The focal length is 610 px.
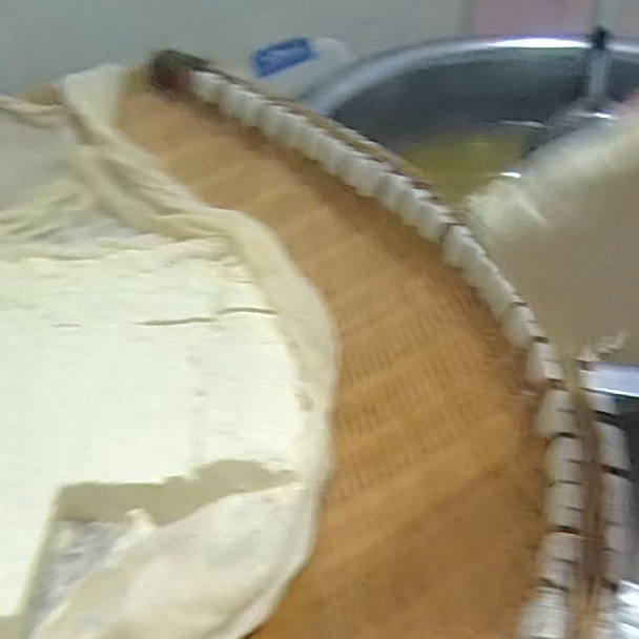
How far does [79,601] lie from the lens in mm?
311

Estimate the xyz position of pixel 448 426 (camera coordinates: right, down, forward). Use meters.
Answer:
(0.069, 0.057, 0.326)

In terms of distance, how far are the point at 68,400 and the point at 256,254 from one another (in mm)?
158

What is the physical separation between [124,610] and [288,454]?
4.39 inches

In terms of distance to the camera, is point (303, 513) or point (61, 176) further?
point (61, 176)

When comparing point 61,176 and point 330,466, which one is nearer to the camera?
point 330,466

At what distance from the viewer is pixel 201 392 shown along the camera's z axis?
38.9 centimetres

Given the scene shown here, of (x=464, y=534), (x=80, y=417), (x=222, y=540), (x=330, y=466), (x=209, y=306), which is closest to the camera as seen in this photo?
(x=464, y=534)

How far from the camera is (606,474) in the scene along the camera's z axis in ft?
0.77

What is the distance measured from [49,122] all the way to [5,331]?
0.22 metres

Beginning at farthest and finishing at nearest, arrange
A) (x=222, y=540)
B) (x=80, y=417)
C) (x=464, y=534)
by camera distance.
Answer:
(x=80, y=417) > (x=222, y=540) > (x=464, y=534)

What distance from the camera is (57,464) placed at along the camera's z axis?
367 millimetres

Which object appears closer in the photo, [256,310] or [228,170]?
[256,310]

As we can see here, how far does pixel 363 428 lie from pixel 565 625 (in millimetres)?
174

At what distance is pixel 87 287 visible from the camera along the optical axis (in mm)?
462

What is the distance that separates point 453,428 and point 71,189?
0.40m

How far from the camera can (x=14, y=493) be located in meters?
0.35

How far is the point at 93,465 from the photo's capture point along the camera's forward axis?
14.32 inches

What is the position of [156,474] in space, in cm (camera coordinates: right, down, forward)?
(-9.4, 8.9, 35.1)

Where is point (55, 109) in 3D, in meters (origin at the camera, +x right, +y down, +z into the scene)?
(-0.240, -0.190, 0.554)

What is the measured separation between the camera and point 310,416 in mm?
369

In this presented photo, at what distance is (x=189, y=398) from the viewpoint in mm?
387

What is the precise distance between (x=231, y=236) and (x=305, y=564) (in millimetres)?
234
